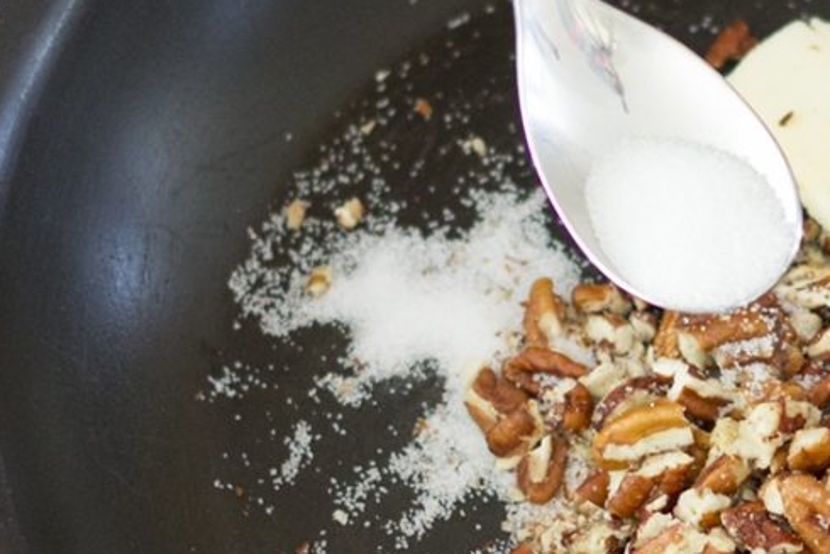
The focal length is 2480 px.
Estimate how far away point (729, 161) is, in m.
0.388
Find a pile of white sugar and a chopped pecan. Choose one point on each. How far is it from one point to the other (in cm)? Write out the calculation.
Pile of white sugar: at (409, 331), depth: about 39.4 cm
Chopped pecan: at (827, 524), depth: about 36.5 cm
Difference across the image: about 7.1 cm
Depth difference = 39.4 - 36.5 = 2.9 cm
Total distance = sqrt(difference across the image^2 + depth difference^2) = sqrt(7.1^2 + 2.9^2) = 7.7 cm
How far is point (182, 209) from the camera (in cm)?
39.9
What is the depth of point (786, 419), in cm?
37.2
